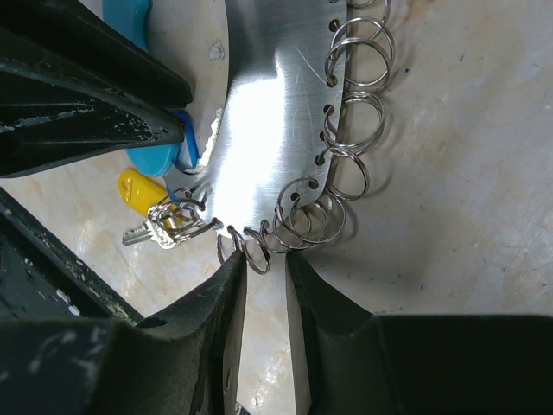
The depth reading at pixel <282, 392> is 17cm.
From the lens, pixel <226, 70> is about 15cm away.
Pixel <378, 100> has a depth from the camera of 12cm.
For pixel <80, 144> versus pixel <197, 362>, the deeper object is pixel <80, 144>.
